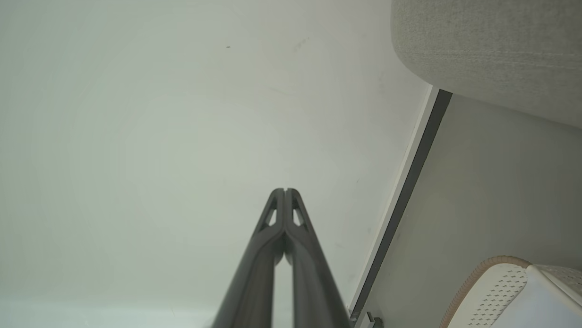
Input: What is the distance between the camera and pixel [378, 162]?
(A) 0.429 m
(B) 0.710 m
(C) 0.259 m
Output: (B) 0.710 m
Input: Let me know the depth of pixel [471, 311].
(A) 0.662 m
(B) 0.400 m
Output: (B) 0.400 m
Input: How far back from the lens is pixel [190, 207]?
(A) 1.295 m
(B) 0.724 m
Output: (B) 0.724 m
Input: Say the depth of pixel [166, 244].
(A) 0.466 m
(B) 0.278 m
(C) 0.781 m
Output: (C) 0.781 m
